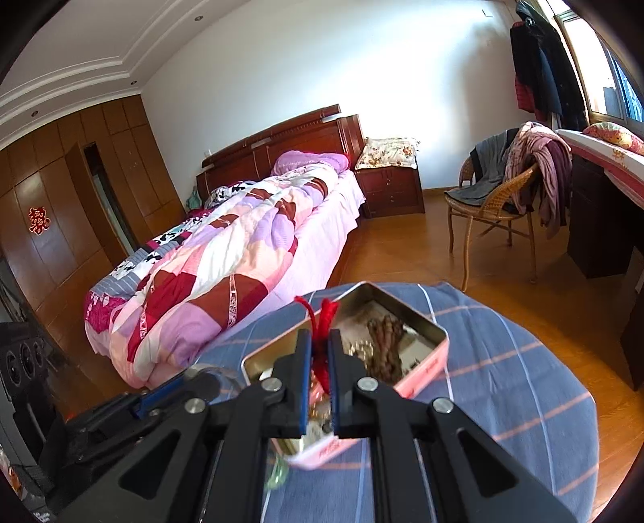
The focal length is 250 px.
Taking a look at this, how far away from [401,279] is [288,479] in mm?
1269

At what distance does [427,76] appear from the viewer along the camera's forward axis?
4.733ft

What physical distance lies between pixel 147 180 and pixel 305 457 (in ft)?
11.880

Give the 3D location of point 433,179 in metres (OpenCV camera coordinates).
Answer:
(1.122, -0.897, 2.008)

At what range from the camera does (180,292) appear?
79.7cm

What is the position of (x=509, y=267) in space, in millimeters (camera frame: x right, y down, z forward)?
(1067, -37, 1038)

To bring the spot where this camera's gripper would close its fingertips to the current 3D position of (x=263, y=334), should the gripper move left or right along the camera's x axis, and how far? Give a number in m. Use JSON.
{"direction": "left", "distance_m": 0.079}

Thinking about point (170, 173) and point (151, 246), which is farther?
point (170, 173)

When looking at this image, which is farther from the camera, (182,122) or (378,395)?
(182,122)

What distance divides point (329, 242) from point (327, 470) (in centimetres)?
115.8

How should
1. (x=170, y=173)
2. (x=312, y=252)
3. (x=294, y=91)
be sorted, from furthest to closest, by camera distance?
(x=170, y=173) → (x=294, y=91) → (x=312, y=252)

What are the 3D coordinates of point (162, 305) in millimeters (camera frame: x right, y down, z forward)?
(-542, 109, 755)

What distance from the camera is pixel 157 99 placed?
2.253 metres

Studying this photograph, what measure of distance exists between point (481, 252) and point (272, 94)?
2.311 meters

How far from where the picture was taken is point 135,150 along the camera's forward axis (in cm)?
237.2

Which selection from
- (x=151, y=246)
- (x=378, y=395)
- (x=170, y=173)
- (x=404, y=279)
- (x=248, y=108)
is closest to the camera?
(x=378, y=395)

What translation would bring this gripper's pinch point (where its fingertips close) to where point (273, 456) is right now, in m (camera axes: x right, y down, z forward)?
(-0.044, 0.154, 0.076)

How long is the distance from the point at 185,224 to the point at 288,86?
1.644 m

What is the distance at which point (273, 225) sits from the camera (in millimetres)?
927

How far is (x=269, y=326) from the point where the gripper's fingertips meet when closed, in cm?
26.3

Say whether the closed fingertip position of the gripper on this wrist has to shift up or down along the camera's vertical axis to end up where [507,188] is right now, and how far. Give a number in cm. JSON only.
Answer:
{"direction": "up", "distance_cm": 35.0}

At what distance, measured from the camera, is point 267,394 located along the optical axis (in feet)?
0.237

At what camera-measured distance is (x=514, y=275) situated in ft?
3.213

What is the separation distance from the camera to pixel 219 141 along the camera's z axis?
2.447 meters

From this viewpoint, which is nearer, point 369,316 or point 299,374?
point 299,374

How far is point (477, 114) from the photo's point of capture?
1475 mm

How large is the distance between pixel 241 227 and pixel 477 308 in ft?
2.806
